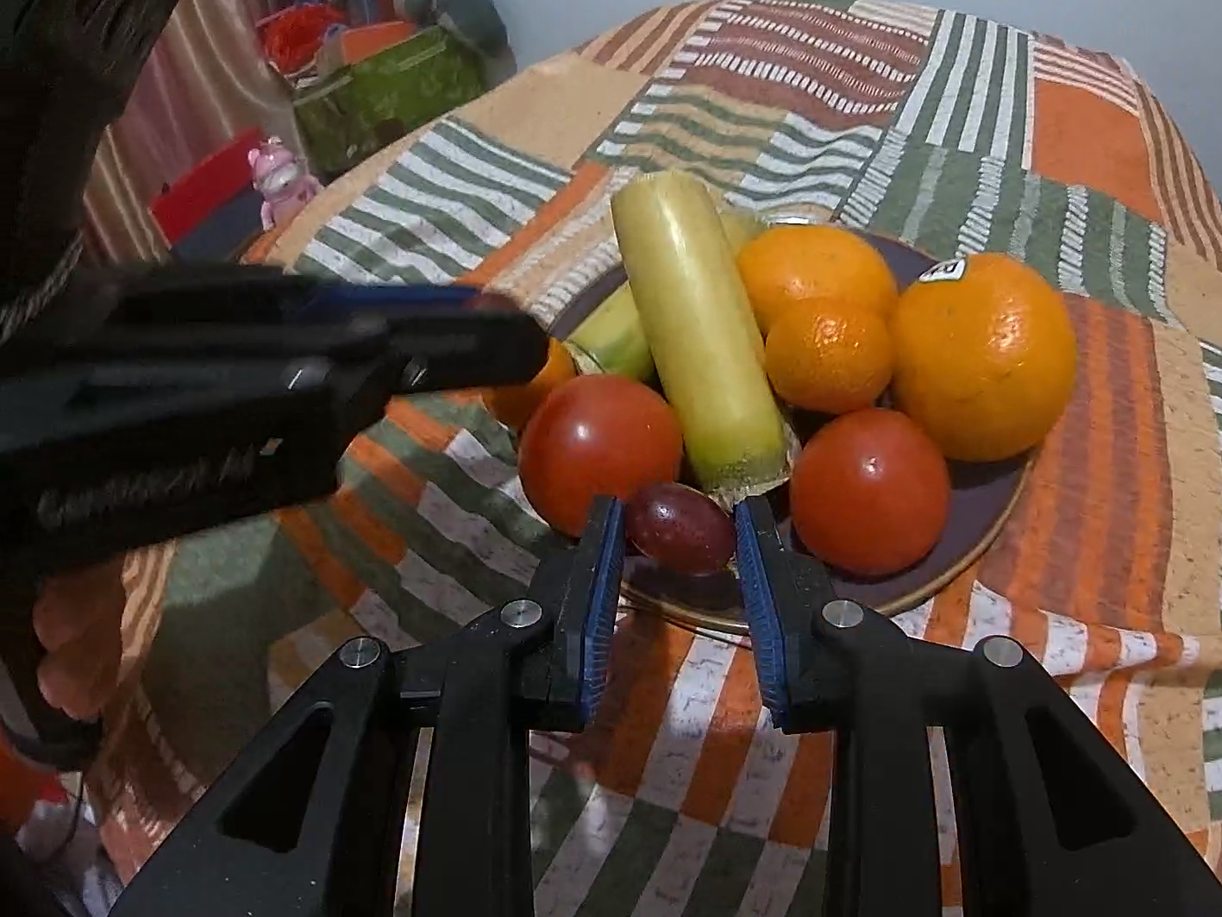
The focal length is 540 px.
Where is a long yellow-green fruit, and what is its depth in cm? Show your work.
Position in the image: (678, 254)
Edge pixels: (651, 351), (753, 319)
Apparent size = sqrt((753 - 651)^2 + (351 - 319)^2) = 107 px
Physical size: about 3.3 cm
Distance = focal length * physical size / apparent size = 540 * 3.3 / 107 = 16.7 cm
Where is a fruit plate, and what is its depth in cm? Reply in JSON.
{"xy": [984, 488], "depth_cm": 14.6}
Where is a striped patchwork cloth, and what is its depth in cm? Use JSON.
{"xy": [711, 800], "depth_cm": 10.5}
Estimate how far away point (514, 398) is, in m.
0.169
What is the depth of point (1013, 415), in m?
0.129
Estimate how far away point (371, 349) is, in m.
0.078
